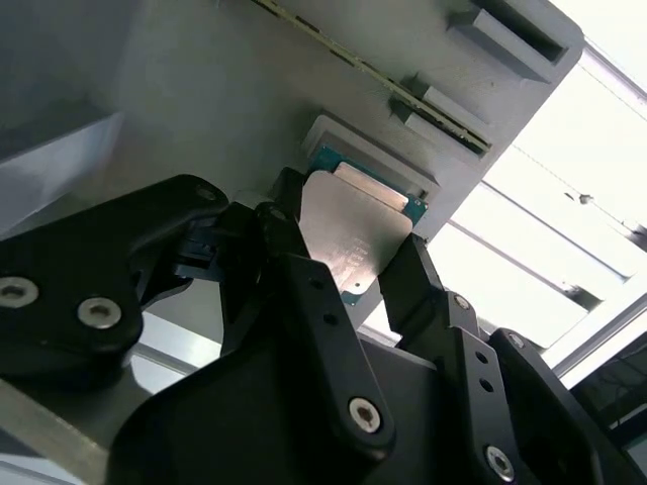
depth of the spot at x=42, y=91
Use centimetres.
approximately 15.6 centimetres

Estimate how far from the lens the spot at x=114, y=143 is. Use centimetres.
approximately 16.5 centimetres

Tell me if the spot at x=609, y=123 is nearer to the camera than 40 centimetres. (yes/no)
yes

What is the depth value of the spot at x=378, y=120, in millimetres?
approximately 160 millimetres

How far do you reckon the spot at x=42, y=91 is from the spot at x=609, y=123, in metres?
approximately 0.232 metres

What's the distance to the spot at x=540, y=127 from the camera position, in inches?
approximately 6.6 inches

